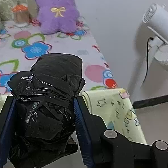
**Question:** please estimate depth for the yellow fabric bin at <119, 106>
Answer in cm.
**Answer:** Approximately 23.8 cm

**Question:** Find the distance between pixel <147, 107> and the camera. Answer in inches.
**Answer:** Approximately 51.0 in

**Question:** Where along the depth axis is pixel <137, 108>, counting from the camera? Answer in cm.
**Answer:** Approximately 127.1 cm

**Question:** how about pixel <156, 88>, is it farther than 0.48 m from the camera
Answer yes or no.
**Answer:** Yes

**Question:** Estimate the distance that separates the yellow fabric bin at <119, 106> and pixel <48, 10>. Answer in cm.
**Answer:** Approximately 39.6 cm

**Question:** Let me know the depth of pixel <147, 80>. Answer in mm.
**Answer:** Approximately 1069 mm

